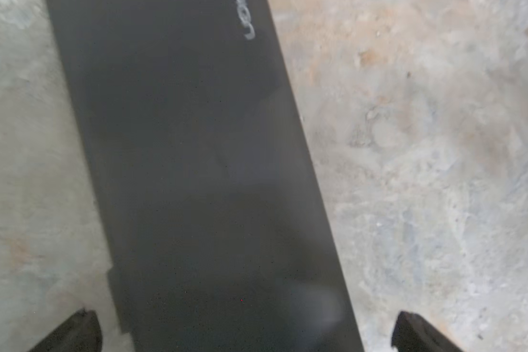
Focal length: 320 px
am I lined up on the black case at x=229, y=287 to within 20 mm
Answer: yes
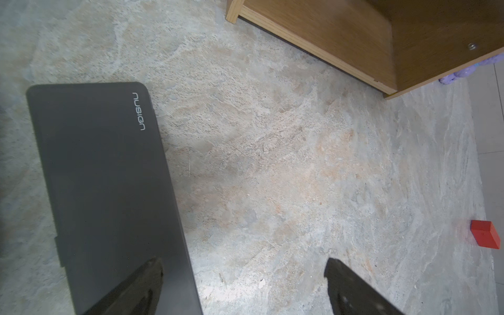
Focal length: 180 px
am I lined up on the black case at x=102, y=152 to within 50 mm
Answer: no
